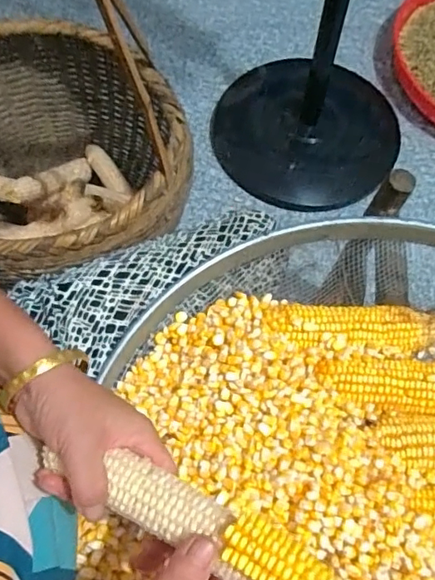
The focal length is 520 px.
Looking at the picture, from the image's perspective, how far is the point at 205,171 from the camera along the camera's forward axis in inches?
39.52

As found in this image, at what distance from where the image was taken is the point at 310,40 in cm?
116.4

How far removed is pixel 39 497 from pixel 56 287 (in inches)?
7.49

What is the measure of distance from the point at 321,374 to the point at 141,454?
21.7 cm

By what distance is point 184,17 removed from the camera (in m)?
1.16

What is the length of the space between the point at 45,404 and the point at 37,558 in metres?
0.10

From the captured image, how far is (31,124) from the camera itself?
86.3 cm

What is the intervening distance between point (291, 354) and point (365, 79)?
0.84m

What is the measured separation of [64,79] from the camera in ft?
2.71

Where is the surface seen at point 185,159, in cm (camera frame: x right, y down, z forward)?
(-4.5, -16.5, 68.4)

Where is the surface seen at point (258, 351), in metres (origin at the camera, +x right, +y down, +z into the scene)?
(0.034, 0.059, 0.468)

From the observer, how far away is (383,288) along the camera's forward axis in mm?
598

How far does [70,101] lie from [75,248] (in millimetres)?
372

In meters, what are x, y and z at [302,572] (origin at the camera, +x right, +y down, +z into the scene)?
(0.044, 0.151, 0.267)

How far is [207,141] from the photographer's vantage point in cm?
103.6

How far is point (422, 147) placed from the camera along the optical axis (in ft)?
3.48

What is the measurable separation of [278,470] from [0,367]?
0.23 meters

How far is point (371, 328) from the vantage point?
50.3 centimetres
